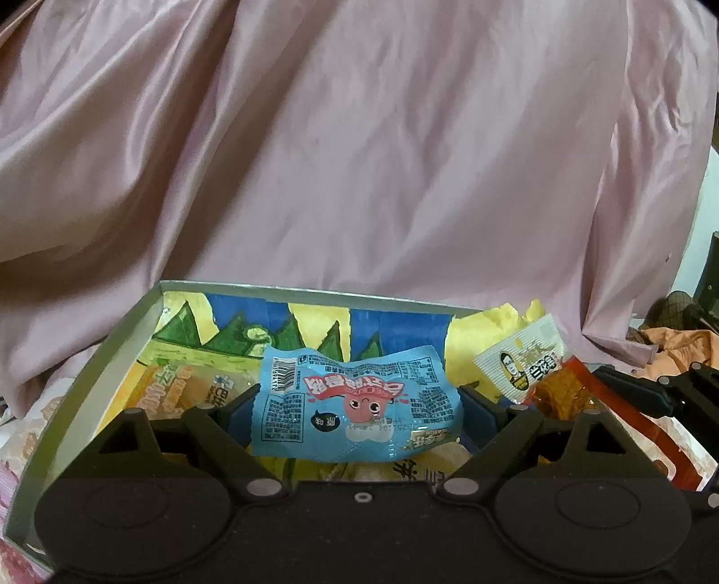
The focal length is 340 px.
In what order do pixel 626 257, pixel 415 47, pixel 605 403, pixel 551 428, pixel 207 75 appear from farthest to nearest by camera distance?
pixel 626 257 → pixel 415 47 → pixel 207 75 → pixel 605 403 → pixel 551 428

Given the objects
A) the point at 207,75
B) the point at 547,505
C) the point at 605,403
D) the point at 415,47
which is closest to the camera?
the point at 547,505

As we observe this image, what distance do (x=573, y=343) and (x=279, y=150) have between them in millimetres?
489

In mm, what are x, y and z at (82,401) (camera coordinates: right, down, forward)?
(-163, 52, 139)

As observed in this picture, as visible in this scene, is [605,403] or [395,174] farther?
[395,174]

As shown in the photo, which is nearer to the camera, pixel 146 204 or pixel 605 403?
pixel 605 403

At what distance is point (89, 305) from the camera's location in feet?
0.696

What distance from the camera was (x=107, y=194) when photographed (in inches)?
6.52

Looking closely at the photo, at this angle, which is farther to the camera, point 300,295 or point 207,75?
point 300,295

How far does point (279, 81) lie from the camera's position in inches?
10.67

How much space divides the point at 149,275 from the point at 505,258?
40.0cm

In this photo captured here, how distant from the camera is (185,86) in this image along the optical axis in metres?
0.175

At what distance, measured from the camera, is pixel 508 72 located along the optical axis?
0.825 feet

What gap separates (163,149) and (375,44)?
24.3 centimetres

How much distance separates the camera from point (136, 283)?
24.4 cm

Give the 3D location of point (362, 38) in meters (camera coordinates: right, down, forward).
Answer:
(0.000, -0.290, 0.271)

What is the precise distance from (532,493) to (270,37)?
0.948 feet

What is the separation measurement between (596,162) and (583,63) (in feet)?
0.517

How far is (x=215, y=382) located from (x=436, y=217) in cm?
27.4

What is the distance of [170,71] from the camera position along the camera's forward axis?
0.160 metres

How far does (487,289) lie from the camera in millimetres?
429

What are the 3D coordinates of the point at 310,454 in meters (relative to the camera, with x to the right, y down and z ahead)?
(-0.019, 0.053, 0.115)

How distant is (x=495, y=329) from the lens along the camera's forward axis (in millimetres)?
299
